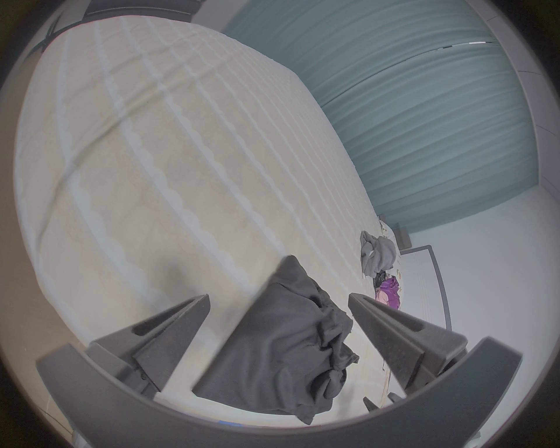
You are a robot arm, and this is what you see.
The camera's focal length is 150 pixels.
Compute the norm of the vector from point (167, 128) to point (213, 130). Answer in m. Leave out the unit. 0.069
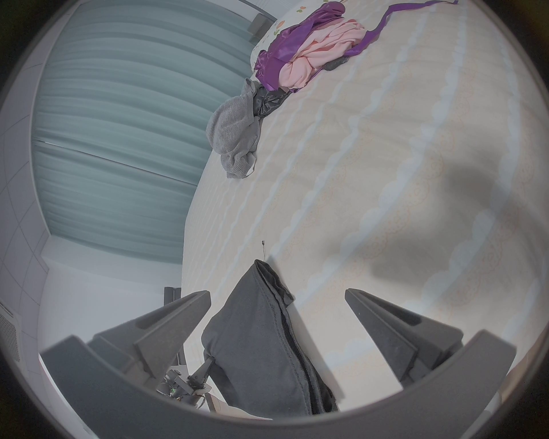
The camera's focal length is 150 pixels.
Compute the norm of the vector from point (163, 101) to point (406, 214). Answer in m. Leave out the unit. 1.669
